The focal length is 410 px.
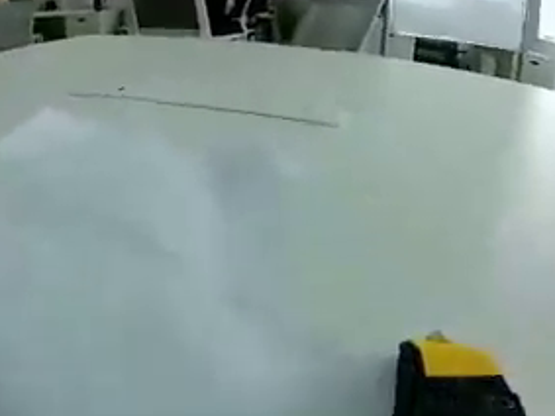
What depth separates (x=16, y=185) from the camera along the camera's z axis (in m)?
0.207

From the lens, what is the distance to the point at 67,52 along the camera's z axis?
0.726 m

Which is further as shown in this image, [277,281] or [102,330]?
[277,281]

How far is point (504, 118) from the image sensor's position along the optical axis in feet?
1.572

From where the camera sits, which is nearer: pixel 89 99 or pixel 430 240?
pixel 430 240

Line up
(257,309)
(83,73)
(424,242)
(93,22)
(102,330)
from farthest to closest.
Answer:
(93,22) → (83,73) → (424,242) → (257,309) → (102,330)

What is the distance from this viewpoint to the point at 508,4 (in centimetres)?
168.4

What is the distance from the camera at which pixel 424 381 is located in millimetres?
95

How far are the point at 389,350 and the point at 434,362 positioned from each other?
0.038 m

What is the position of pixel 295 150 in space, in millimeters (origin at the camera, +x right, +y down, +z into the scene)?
(14, -42, 305)

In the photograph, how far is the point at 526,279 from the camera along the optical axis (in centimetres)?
17.9

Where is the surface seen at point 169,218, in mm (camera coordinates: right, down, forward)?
(-53, 6, 200)

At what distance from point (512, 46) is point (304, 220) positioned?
216.4 centimetres

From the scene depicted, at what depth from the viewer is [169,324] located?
13.7cm

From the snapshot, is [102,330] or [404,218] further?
[404,218]

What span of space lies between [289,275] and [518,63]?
94.90 inches

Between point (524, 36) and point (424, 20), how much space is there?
0.727 m

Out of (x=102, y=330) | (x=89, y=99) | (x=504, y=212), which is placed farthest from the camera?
(x=89, y=99)

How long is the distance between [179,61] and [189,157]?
0.419 m

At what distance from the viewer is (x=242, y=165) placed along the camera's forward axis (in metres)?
0.268

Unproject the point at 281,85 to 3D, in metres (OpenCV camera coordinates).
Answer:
(0.008, -0.153, 0.506)

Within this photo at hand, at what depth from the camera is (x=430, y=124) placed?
1.337ft

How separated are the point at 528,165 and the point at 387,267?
0.238 m
